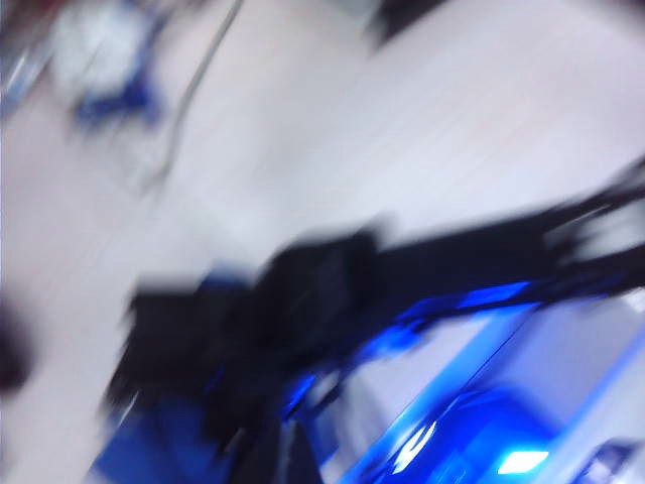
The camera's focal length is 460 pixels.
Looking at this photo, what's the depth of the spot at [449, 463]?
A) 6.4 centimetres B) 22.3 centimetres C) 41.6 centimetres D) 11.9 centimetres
C) 41.6 centimetres
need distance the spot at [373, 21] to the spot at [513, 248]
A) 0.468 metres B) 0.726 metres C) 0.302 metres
A) 0.468 metres
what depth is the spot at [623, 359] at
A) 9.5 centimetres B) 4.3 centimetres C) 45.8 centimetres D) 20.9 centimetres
C) 45.8 centimetres
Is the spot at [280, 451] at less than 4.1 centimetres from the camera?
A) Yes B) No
B) No
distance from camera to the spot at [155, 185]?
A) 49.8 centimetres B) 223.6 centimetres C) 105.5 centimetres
A) 49.8 centimetres
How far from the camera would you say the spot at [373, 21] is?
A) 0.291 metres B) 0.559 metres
B) 0.559 metres
